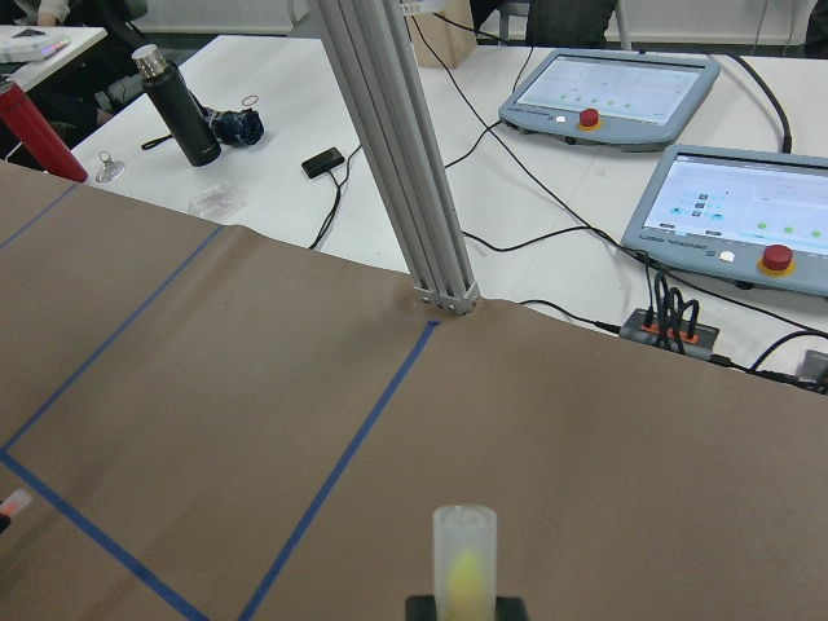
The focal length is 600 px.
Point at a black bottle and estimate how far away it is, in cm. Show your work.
Pixel: (164, 87)
Opposite edges: (159, 113), (191, 95)
Size in pixels = sqrt((191 - 159)^2 + (113 - 95)^2) = 37 px
Actual size ≈ 6.8 cm
Depth = focal length * actual size / size in pixels = 600 * 6.8 / 37 = 110.3 cm
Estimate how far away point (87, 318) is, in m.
0.815
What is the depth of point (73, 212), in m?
1.016
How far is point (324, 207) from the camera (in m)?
1.019
